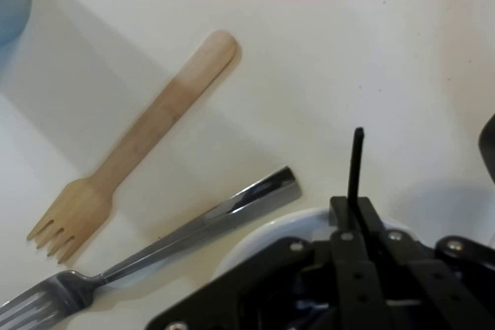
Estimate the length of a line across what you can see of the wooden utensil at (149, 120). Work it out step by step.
Actual size ~ 15.2 cm
Edges: (48, 250), (220, 30)
Size in pixels = sqrt((220 - 48)**2 + (250 - 30)**2) = 279 px
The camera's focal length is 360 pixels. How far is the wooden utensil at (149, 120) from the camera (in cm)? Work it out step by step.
Distance from the camera = focal length * actual size / size in pixels = 360 * 15.2 / 279 = 19.6 cm
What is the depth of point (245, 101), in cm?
19.0
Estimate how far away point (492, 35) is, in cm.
18.8
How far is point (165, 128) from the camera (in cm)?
19.0
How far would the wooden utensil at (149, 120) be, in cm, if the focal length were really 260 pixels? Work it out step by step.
Distance from the camera = focal length * actual size / size in pixels = 260 * 15.2 / 279 = 14.2 cm
